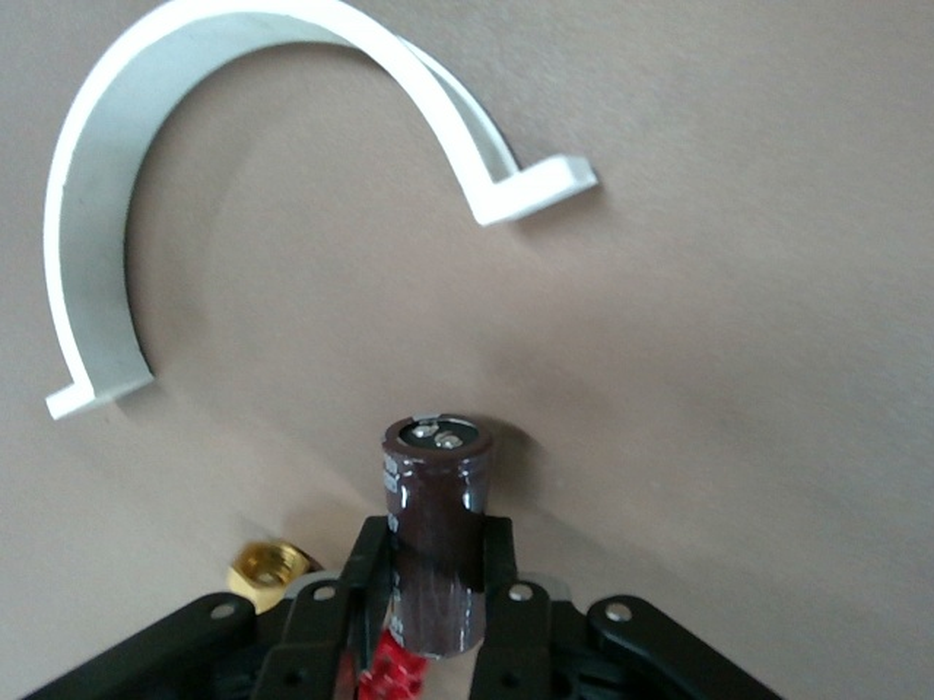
> Give me the depth of the dark brown capacitor.
138 mm.
> In this image, is the dark brown capacitor narrower than 60 mm? True or false?
True.
> what length is the dark brown capacitor
66 mm.
> Between the dark brown capacitor seen at (437, 468) and the brass nut seen at (269, 570), what's the distance?
96 mm.
